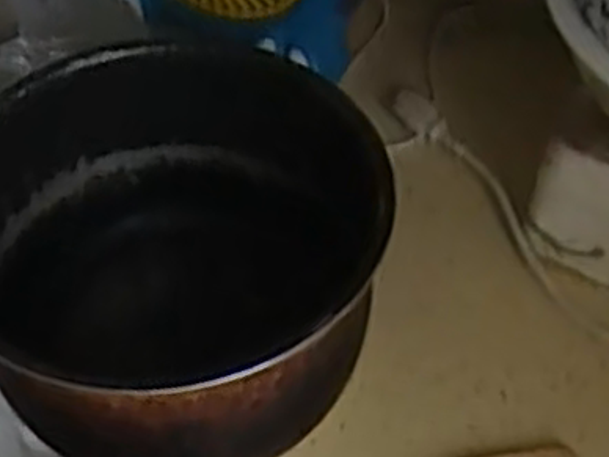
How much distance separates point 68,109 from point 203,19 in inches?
7.83

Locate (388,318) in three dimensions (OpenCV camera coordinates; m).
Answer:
(0.049, 0.053, 0.629)

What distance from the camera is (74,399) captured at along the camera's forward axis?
494mm

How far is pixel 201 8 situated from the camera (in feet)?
2.554

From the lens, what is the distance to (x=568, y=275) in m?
0.659

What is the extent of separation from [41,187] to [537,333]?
307 millimetres

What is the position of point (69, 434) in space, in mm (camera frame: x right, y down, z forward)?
(-120, 105, 545)

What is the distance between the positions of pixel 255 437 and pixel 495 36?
0.382 m

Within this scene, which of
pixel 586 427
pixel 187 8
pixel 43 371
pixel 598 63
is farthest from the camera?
pixel 187 8

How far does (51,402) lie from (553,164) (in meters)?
0.307

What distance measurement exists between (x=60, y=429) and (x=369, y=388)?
0.176 metres

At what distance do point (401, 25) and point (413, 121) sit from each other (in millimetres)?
138

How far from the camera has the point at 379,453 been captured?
0.586m

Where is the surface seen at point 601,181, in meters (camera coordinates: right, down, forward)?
(0.165, -0.026, 0.601)

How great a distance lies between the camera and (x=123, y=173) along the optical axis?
2.193ft

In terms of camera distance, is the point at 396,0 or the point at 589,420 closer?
the point at 589,420

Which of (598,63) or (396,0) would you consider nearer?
(598,63)

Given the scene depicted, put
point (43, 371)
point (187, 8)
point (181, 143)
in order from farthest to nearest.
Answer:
point (187, 8) → point (181, 143) → point (43, 371)

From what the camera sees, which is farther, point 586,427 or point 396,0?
point 396,0

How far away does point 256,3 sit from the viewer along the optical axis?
0.747 m

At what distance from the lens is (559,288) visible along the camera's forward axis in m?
0.655

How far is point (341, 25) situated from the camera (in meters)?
0.736

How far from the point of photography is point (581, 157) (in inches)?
23.72
